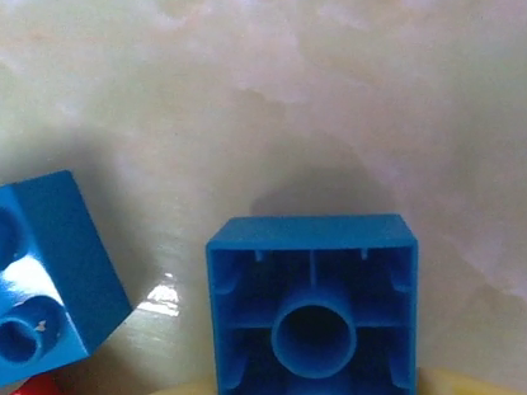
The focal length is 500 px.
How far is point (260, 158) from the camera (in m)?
0.10
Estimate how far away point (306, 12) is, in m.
0.09
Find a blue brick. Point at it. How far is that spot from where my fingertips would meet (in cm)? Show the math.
Where the fingertips would meet: at (322, 394), depth: about 9.3 cm
Blue brick: at (314, 294), depth: about 7.9 cm
Forward = object depth - fingertip depth = 7.9 - 9.3 = -1.4 cm
Right of the fingertips: about -0.2 cm
Down from the fingertips: about -2.1 cm
Straight-line distance = sqrt(forward^2 + right^2 + down^2) = sqrt((-1.4)^2 + (-0.2)^2 + (-2.1)^2) = 2.5 cm
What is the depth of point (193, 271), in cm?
10.0
